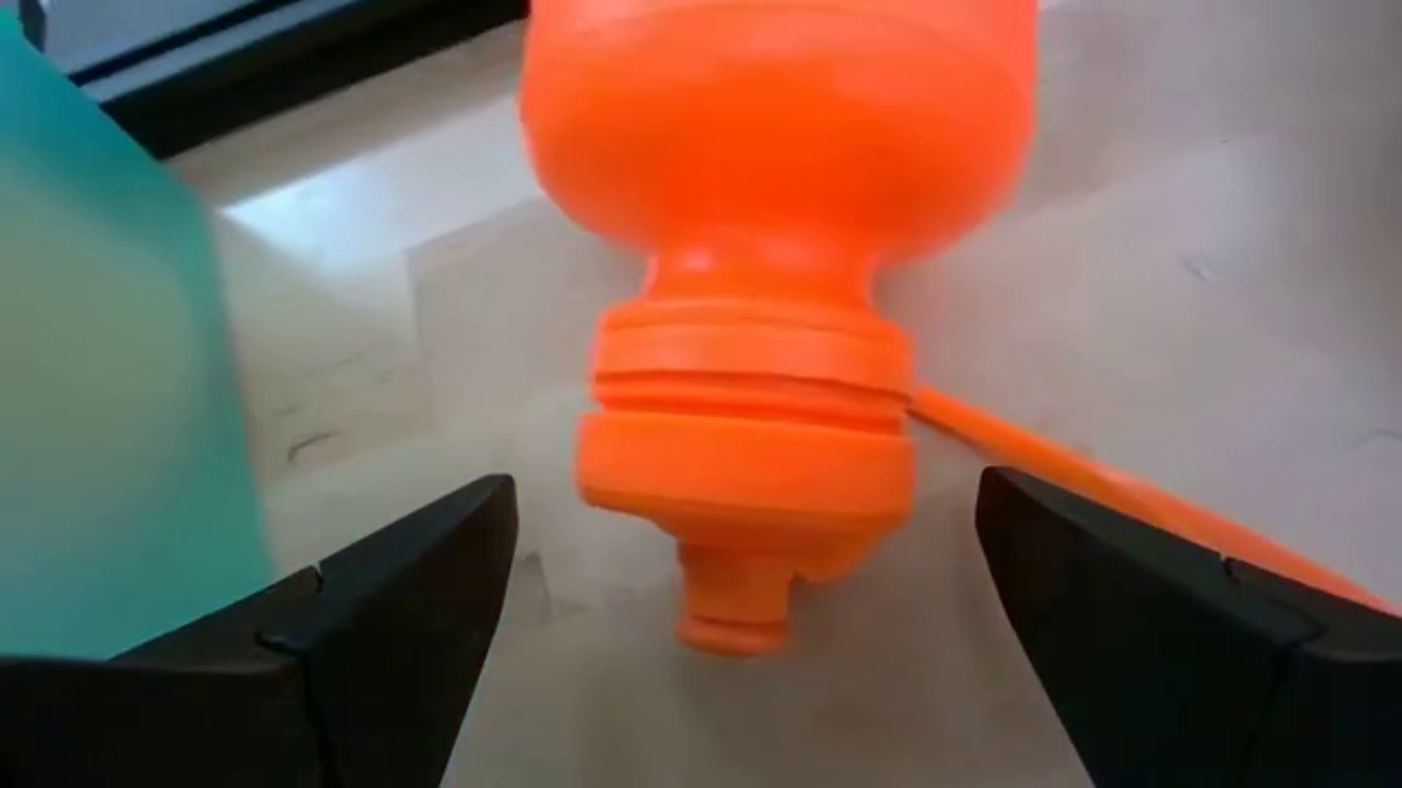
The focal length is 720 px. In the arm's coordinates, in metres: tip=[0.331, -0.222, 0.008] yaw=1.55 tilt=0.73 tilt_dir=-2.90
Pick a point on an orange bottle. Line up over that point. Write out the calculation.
Orange bottle: at (772, 261)
Spot straight below the gripper: (765, 515)
Offset right in the image ≈ 0.005 m
Offset up in the image ≈ 0.027 m
Image right, in the arm's axes = (cos(yaw), sin(yaw)) = (cos(1.55), sin(1.55)) = (0.021, 1.000)
Image up, in the arm's axes = (-sin(yaw), cos(yaw)) = (-1.000, 0.021)
Move = offset right × image right + offset up × image up = 0.005 × (0.021, 1.000) + 0.027 × (-1.000, 0.021) = (-0.027, 0.006) m
New position = tip + move = (0.331, -0.222) + (-0.027, 0.006) = (0.304, -0.216) m
Length of the move = √((-0.027)² + 0.006²) = 0.028 m
Lined up before the move (within 0.02 m)? 0.028 ≥ 0.02, so no
